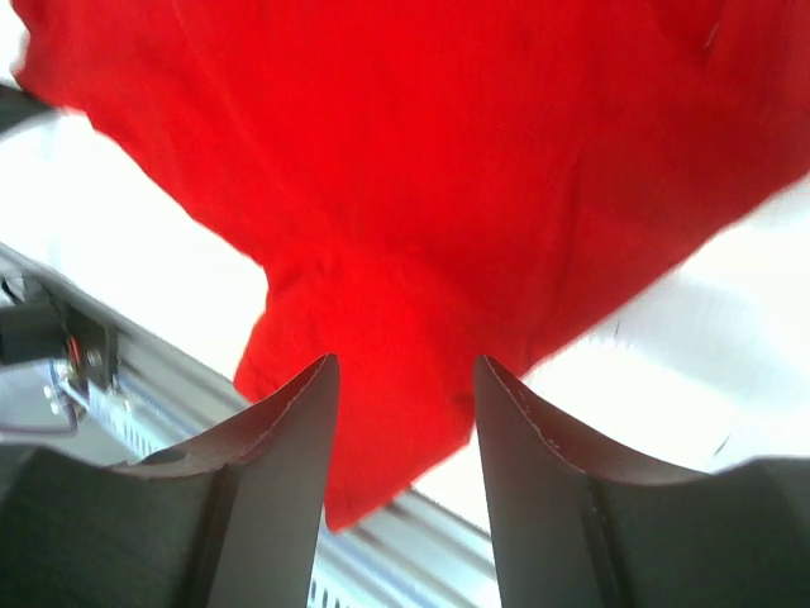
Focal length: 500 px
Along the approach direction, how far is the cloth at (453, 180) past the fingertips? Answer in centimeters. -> 10.7 centimeters
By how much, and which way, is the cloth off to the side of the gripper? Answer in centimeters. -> Right: 2.3 centimeters
